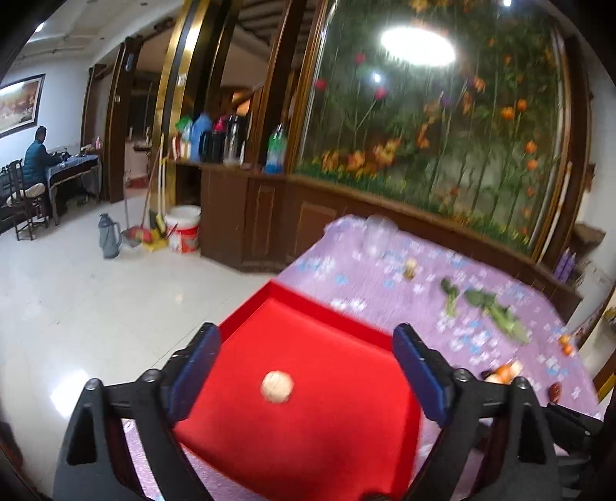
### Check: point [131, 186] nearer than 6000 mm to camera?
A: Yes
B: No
A

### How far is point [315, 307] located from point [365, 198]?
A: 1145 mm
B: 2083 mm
A

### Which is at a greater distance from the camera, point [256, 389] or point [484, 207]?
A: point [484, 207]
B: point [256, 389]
A

